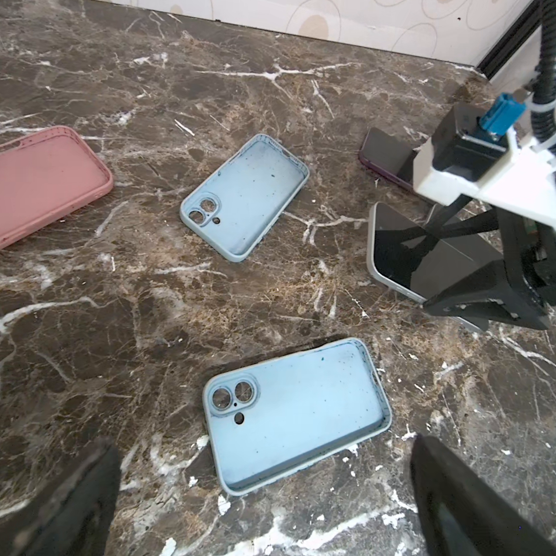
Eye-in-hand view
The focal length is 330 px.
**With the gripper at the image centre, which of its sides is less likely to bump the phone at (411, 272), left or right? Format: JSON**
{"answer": "left"}

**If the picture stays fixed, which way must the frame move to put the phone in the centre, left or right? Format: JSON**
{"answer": "right"}

